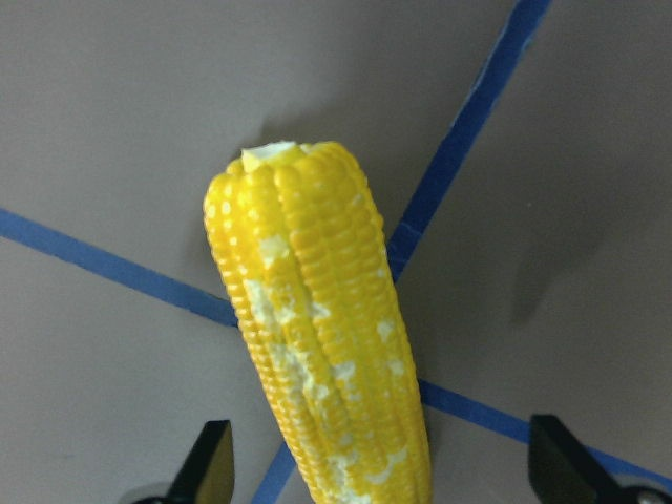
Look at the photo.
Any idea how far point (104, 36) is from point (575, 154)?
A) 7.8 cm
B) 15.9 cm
B
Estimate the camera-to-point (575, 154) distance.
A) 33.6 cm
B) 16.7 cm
B
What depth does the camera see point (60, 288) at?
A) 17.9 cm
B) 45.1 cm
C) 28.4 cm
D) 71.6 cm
A
